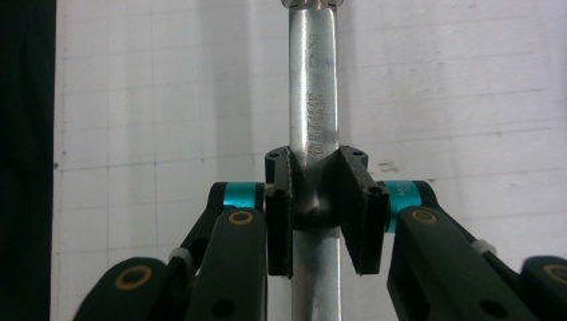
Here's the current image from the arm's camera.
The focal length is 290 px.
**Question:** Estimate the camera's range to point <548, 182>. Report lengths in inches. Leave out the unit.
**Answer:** 5.3

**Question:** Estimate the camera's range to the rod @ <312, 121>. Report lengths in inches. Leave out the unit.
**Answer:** 3.8

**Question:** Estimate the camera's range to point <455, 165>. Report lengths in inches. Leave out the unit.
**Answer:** 5.4

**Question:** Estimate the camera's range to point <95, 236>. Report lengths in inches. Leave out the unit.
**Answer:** 5.4

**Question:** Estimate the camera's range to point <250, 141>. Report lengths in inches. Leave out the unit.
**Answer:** 5.6

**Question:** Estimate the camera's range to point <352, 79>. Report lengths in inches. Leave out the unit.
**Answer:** 5.7

